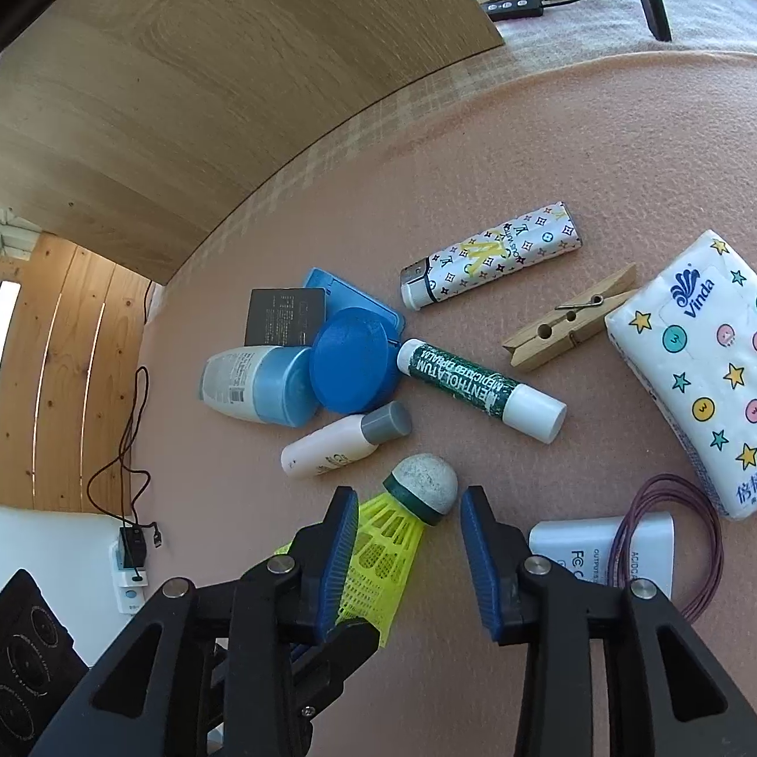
(1) When swapping the tissue pack located at 685,358 and the small pink bottle located at 352,437, which object travels toward the right of the frame: the small pink bottle located at 352,437 or the tissue pack located at 685,358?
Solution: the small pink bottle
(2) Switching this landscape shot to portrait by rotating it 90 degrees to the left, is the tissue pack located at 685,358 below or above the small pink bottle located at 352,437?
Solution: above
